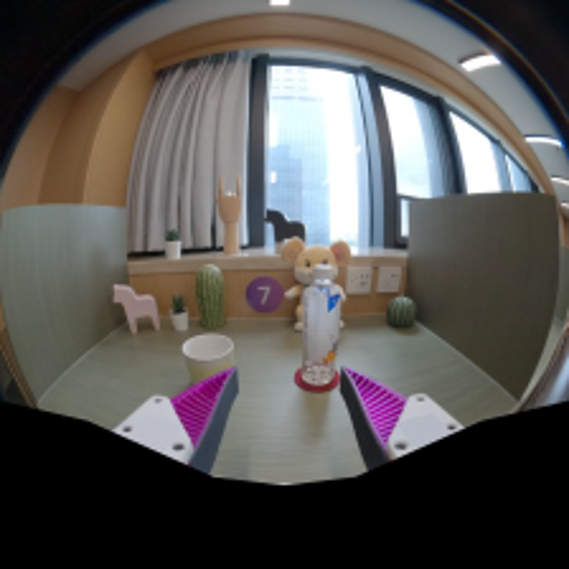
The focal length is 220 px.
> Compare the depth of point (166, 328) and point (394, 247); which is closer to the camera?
Point (166, 328).
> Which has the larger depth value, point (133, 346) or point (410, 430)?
Point (133, 346).
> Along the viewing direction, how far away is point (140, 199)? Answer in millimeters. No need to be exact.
805 millimeters.
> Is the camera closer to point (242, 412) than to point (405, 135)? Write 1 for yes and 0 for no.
1
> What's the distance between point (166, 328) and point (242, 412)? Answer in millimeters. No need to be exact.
430 millimeters.
